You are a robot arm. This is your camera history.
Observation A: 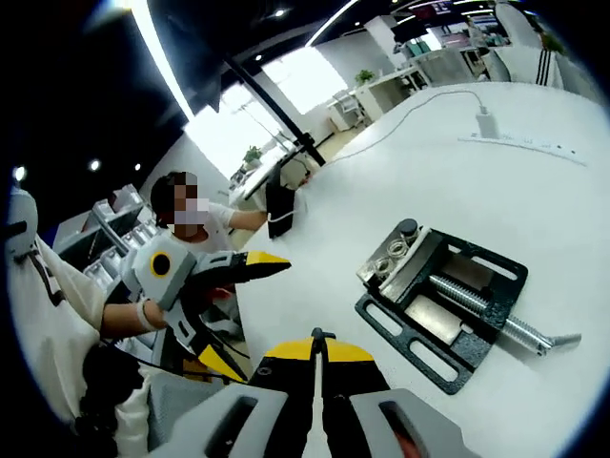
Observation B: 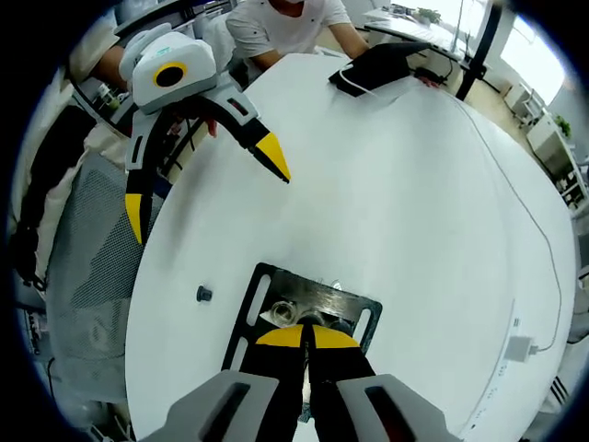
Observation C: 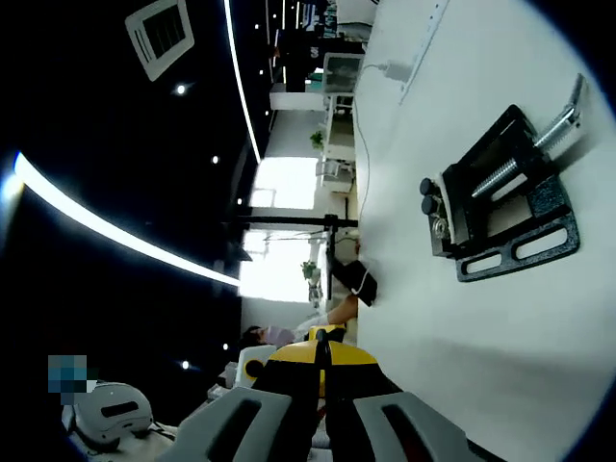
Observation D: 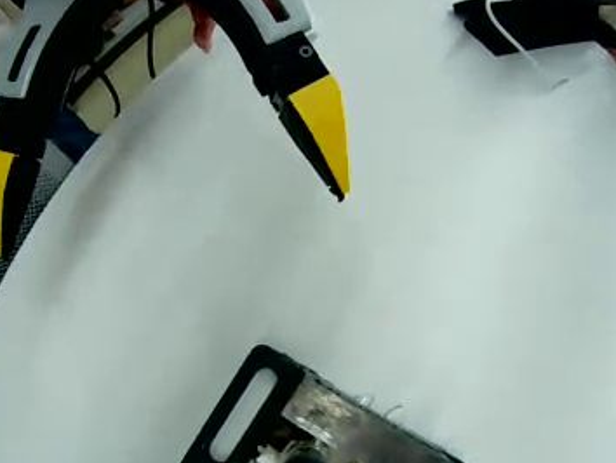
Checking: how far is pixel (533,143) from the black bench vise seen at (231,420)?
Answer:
Around 29 centimeters
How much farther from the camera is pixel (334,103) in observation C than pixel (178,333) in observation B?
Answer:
270 centimeters
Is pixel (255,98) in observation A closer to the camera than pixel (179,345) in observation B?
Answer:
No
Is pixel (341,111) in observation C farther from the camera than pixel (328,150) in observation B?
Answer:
Yes
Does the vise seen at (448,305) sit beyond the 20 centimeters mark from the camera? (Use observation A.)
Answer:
No
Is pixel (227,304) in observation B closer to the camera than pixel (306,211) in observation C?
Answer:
Yes
